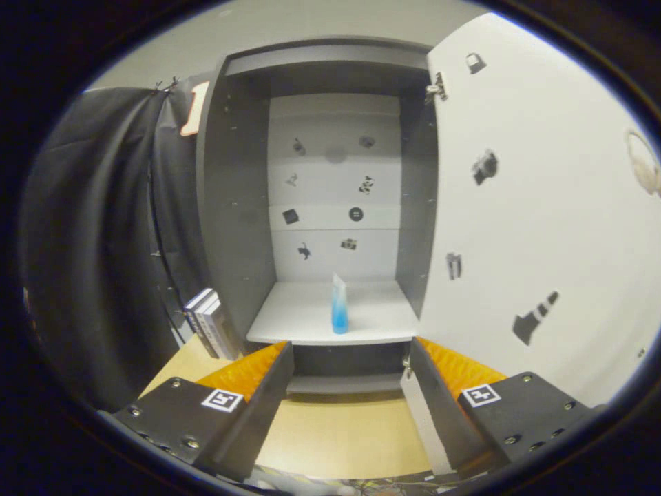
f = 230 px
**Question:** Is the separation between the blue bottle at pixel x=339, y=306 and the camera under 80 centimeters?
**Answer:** yes

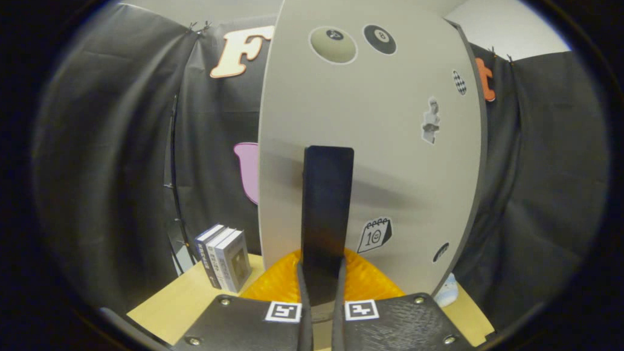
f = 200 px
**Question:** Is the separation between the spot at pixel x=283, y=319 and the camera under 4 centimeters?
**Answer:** no

